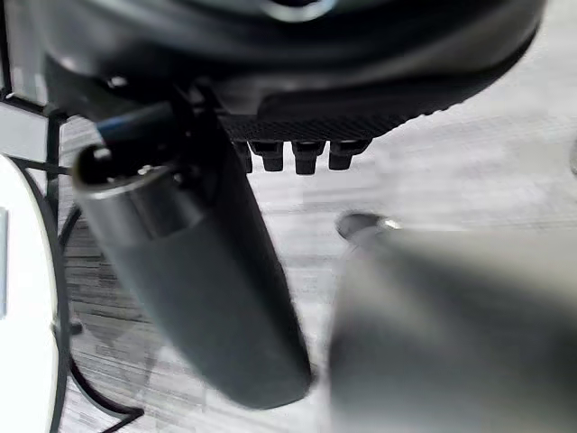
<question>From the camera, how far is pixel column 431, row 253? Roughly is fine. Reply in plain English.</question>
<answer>Its depth is about 5 inches.</answer>
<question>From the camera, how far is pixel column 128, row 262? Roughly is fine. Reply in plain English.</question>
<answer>Its depth is about 2 inches.</answer>
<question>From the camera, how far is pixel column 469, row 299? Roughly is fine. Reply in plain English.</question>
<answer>Its depth is about 4 inches.</answer>
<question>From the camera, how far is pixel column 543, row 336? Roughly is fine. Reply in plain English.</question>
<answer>Its depth is about 3 inches.</answer>
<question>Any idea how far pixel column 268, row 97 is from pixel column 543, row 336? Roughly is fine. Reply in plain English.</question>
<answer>About 4 inches apart.</answer>
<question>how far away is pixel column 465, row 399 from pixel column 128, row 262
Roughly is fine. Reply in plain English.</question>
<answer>~3 inches</answer>
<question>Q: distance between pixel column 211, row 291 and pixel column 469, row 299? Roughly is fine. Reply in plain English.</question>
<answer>3 inches or so.</answer>
